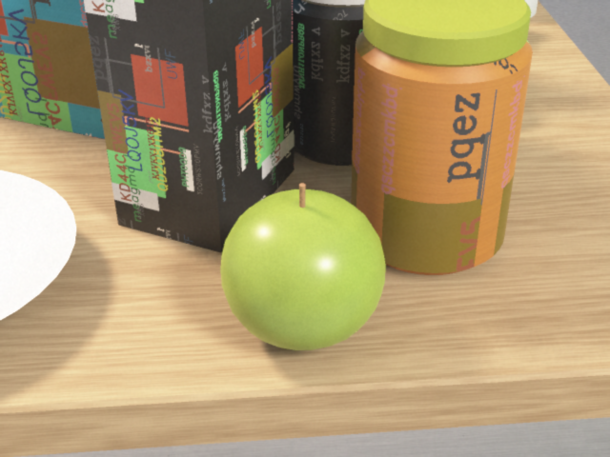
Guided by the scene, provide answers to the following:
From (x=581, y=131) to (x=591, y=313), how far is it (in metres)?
0.18

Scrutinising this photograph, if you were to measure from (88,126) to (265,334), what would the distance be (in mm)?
236

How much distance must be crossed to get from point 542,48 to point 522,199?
21.1cm

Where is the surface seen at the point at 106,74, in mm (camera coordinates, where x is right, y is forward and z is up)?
(-92, 408, 71)

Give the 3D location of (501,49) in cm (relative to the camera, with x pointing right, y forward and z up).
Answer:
(8.1, 36.2, 7.3)

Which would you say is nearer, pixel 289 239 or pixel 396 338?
pixel 289 239

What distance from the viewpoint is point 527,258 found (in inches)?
17.15

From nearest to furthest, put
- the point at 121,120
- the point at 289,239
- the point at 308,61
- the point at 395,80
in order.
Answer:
the point at 289,239 < the point at 395,80 < the point at 121,120 < the point at 308,61

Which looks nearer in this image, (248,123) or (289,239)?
(289,239)

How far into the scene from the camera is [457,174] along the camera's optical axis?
386mm

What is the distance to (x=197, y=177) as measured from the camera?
419mm

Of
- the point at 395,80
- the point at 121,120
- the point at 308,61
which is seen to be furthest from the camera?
the point at 308,61

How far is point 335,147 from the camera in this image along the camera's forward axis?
1.628ft

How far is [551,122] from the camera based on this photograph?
1.812 ft

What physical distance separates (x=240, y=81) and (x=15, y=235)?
0.14m

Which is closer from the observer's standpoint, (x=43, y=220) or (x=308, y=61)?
(x=43, y=220)

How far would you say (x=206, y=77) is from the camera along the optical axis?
1.265 ft

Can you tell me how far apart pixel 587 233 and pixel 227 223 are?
0.605 feet

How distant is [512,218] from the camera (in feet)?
1.52

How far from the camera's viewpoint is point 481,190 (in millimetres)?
395

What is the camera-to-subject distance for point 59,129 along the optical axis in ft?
1.79

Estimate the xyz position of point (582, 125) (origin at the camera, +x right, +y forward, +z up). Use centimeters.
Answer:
(17.3, 54.9, 6.4)
